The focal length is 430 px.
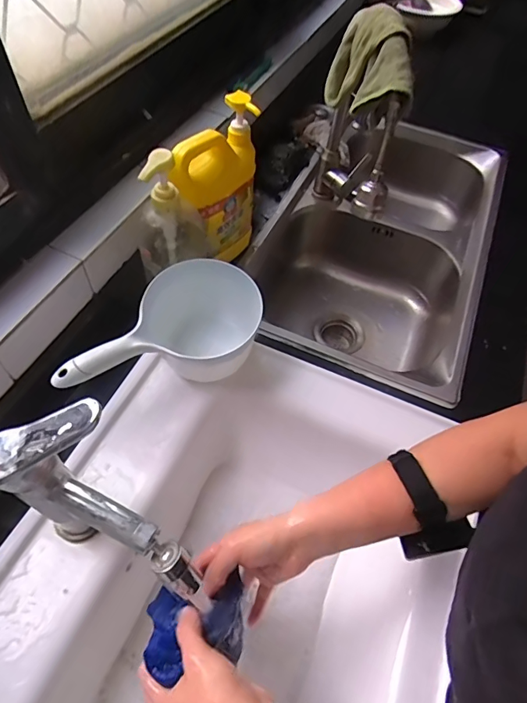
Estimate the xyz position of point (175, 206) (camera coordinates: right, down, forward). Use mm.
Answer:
(-111, -184, 553)

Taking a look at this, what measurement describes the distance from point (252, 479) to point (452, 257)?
588mm

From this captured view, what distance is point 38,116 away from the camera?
1.623 feet

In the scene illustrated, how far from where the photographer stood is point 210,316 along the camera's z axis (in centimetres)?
60.8

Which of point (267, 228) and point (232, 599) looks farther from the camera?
point (267, 228)

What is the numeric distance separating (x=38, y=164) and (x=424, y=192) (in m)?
0.985

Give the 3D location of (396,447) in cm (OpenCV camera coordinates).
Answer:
(17.0, 12.2, 55.5)

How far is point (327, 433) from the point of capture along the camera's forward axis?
0.581 m

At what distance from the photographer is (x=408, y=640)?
44.1cm

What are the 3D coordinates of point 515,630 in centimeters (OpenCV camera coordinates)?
(13.5, 14.9, 23.2)

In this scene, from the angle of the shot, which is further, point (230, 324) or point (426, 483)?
point (230, 324)

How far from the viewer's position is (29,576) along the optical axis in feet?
1.475

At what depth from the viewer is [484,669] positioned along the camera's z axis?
25.6 cm

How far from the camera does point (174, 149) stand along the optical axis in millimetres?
570

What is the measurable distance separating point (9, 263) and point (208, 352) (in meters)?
0.270

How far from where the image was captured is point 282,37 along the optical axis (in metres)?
0.906

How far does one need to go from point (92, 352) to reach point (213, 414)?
0.197 meters

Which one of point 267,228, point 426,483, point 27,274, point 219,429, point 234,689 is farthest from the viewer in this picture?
point 267,228

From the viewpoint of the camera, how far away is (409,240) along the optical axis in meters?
0.901

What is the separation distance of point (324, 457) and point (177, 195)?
0.394 metres

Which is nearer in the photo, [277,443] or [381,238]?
[277,443]

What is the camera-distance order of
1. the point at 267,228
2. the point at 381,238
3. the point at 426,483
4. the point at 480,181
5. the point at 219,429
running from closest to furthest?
the point at 426,483, the point at 219,429, the point at 267,228, the point at 381,238, the point at 480,181

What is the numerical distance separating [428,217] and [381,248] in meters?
0.349
